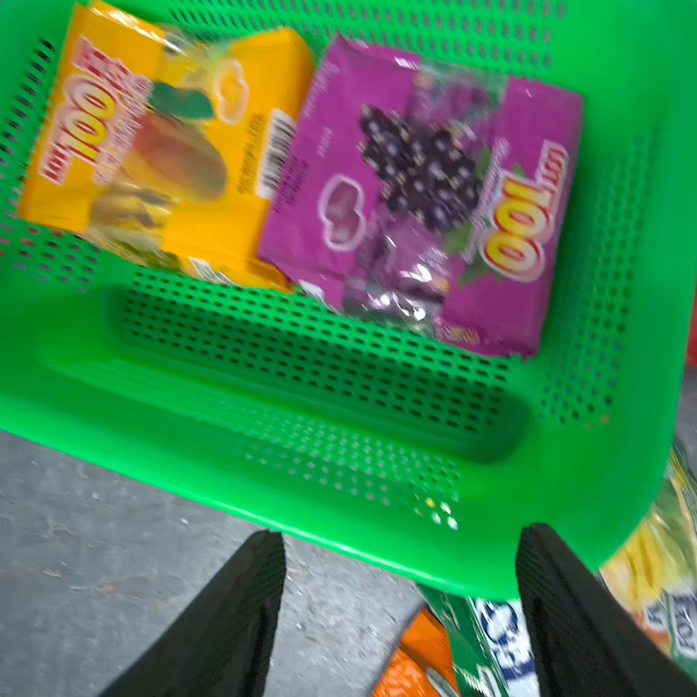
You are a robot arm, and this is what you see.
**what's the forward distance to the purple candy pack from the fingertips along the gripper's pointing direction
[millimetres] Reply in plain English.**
Around 148 millimeters to go.

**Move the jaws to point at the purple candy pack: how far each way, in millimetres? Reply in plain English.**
6 millimeters right and 48 millimeters up to line up with the purple candy pack.

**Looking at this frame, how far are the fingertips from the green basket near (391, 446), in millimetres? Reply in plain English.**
Looks like 137 millimeters.

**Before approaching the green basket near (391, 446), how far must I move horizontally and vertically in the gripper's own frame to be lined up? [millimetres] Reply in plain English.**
In the gripper's frame, pointing the fingers straight at the green basket near (391, 446) calls for a shift of 7 millimeters left and 69 millimeters down.

